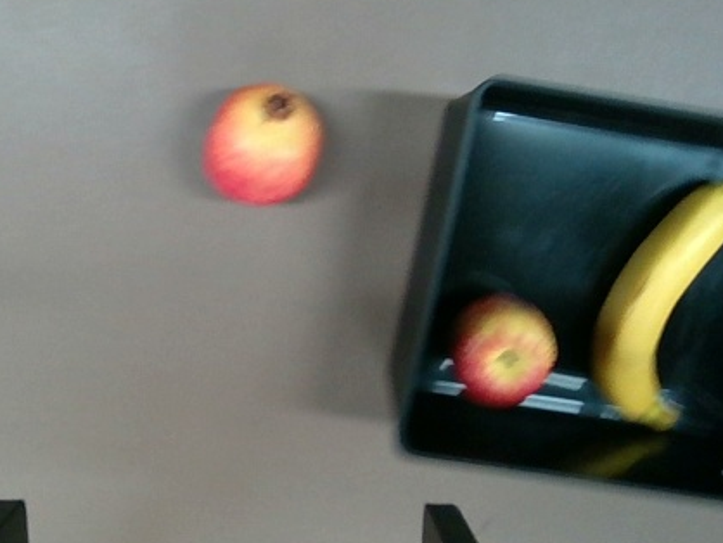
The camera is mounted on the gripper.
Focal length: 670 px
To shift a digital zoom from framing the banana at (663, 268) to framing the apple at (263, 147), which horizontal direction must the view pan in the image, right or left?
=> left
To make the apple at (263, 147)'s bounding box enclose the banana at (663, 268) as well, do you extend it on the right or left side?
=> right
